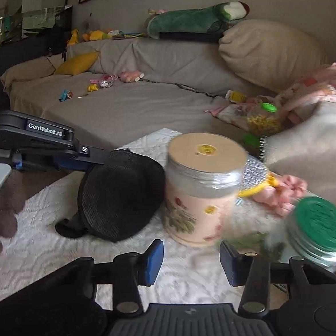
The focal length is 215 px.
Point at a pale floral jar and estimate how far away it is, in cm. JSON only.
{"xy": [202, 198], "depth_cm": 18.0}
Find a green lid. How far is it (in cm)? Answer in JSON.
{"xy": [321, 229], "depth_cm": 15.3}
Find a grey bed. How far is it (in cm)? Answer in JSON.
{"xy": [130, 100], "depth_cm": 77.2}
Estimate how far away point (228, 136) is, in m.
0.598
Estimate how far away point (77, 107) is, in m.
0.769
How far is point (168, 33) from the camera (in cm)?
86.3
